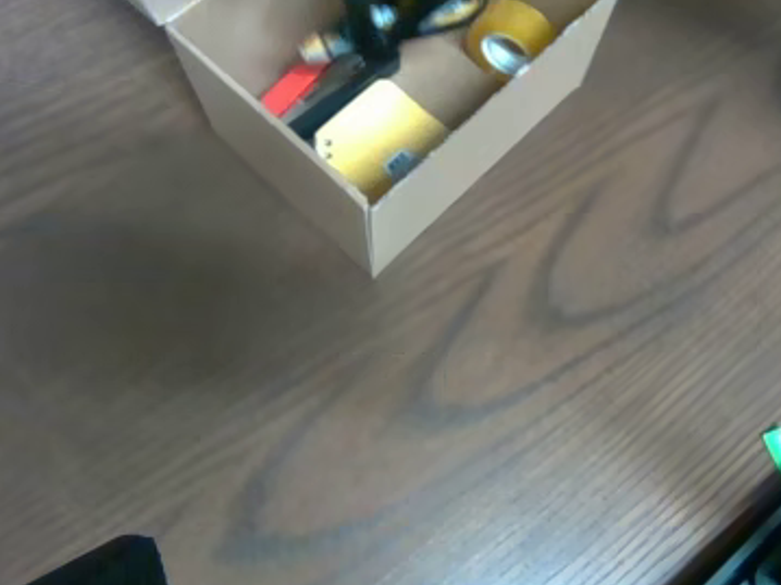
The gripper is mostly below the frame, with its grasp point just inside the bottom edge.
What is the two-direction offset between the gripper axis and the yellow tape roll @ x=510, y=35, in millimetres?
Right: 15 millimetres and up: 44 millimetres.
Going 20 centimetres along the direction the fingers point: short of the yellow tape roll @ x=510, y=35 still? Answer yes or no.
Yes.
